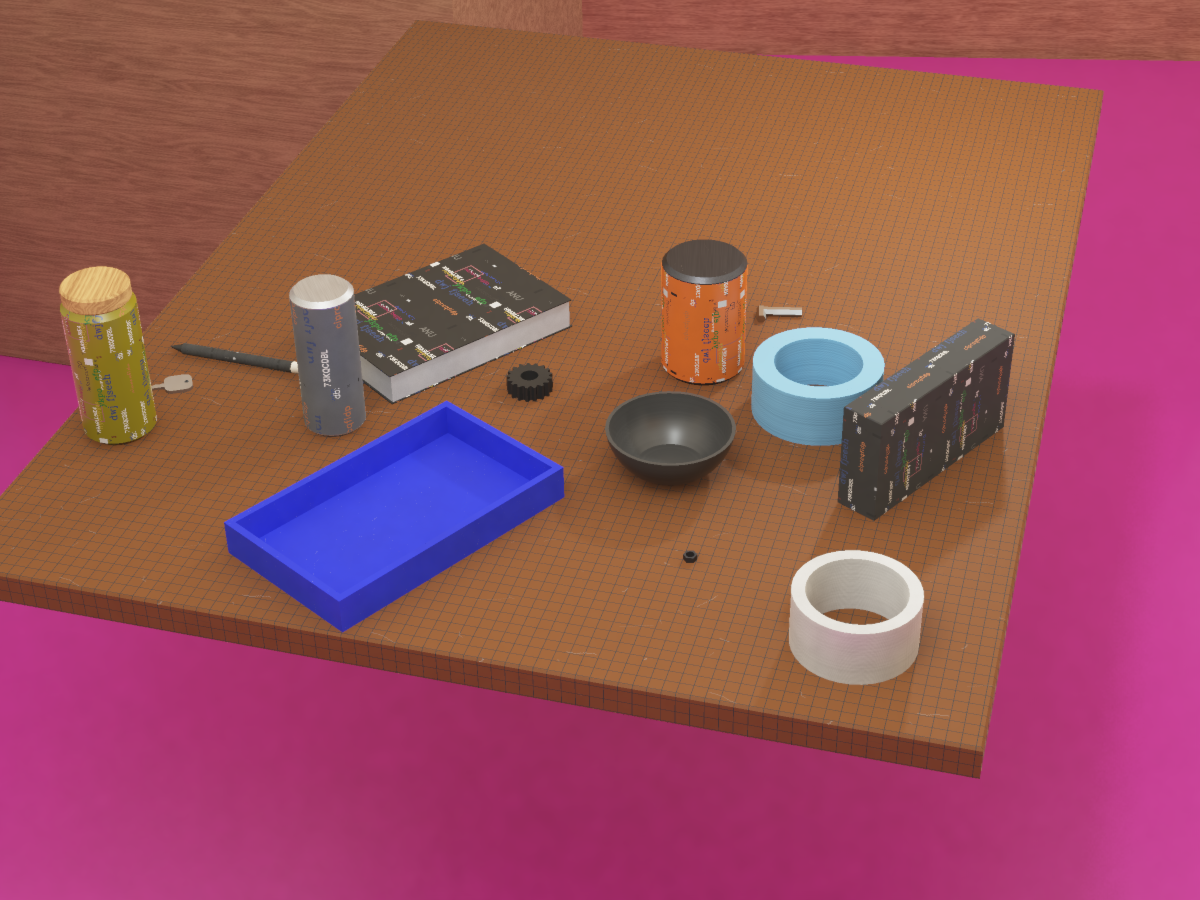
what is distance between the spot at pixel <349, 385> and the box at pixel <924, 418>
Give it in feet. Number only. 1.6
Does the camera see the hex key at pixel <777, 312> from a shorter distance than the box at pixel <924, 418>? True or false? False
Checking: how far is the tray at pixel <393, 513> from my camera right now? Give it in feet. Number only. 5.4
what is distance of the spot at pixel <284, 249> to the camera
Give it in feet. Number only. 6.5
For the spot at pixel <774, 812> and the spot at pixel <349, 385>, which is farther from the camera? spot at pixel <774, 812>
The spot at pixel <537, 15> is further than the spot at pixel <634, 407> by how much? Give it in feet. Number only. 3.8
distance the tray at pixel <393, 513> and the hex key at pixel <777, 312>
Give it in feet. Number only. 1.5
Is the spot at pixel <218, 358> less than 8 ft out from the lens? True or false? True
